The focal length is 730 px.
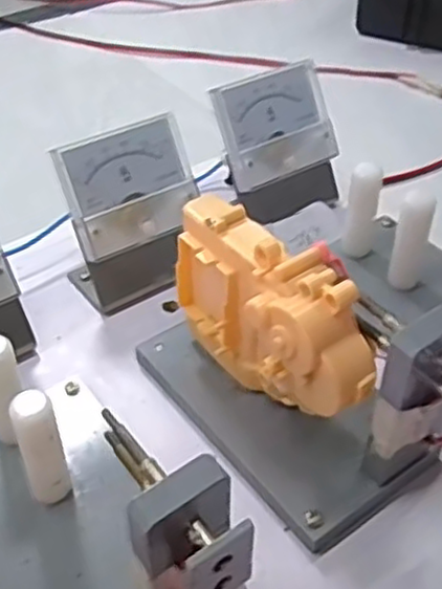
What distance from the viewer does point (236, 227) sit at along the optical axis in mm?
284

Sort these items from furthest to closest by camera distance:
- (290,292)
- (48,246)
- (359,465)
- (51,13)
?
(51,13) → (48,246) → (359,465) → (290,292)

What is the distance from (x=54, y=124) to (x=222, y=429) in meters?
0.435

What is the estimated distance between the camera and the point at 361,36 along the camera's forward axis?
76.7cm

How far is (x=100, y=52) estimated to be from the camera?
737mm

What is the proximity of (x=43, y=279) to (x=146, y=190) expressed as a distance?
0.242ft

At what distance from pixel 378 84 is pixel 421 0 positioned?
0.376ft

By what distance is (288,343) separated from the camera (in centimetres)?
25.8

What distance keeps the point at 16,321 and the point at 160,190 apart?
0.314 feet

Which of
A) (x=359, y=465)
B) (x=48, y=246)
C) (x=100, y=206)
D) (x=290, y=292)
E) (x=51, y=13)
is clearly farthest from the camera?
(x=51, y=13)

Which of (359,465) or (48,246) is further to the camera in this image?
(48,246)

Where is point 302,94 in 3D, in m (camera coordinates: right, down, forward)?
(0.045, -0.111, 0.404)

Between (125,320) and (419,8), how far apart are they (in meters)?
0.529

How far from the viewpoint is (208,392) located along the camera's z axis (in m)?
0.316

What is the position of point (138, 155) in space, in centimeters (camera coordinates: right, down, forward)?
(-4.0, -6.8, 35.7)

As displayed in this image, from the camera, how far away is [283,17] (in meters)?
0.789

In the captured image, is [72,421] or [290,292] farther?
[72,421]

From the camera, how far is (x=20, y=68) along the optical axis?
711 mm

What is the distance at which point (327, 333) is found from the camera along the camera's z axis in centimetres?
25.2

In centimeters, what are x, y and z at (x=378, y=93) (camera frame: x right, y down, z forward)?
(14.4, -18.3, 66.9)

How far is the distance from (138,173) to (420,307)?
0.496 feet

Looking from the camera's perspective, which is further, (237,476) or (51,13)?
(51,13)

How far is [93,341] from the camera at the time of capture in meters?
0.349
